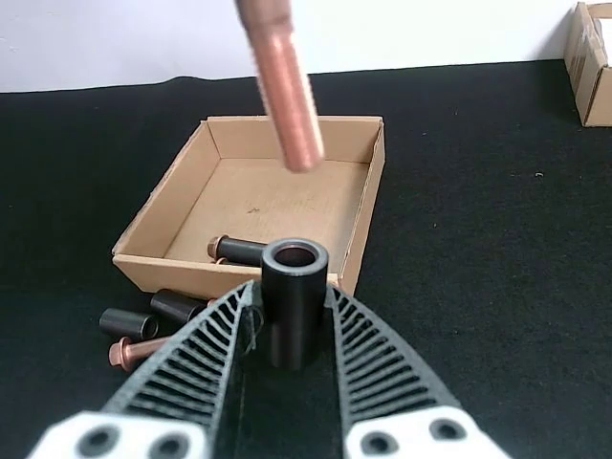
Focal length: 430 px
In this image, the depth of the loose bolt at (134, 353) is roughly 26.9 cm.
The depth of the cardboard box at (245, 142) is 38.7 cm.
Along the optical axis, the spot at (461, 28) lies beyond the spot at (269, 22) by 35.4 cm.
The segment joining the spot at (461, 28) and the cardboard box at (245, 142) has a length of 24.9 cm.
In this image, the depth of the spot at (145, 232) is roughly 31.5 cm.
